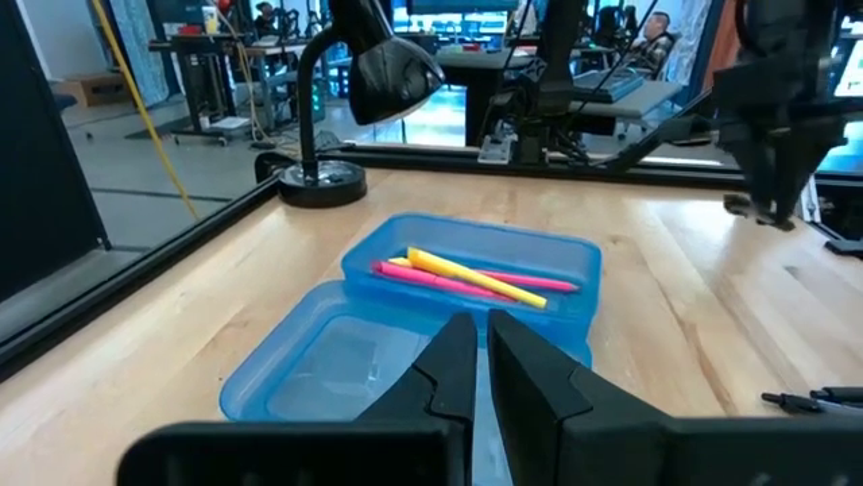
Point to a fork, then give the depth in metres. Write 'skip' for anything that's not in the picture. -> skip
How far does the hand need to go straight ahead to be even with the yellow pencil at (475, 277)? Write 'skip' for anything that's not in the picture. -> About 0.273 metres.
